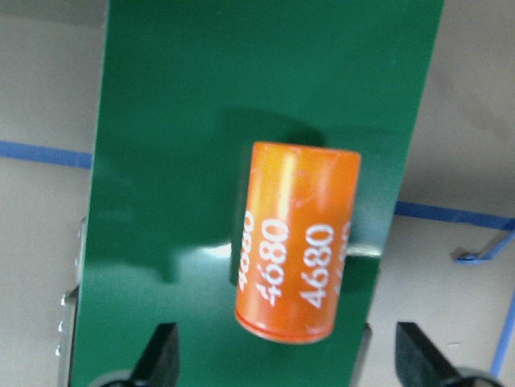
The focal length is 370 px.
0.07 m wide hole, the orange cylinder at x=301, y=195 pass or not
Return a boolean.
True
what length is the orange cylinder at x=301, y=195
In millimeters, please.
79 mm.
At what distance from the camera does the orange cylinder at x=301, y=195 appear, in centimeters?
14.3 cm.
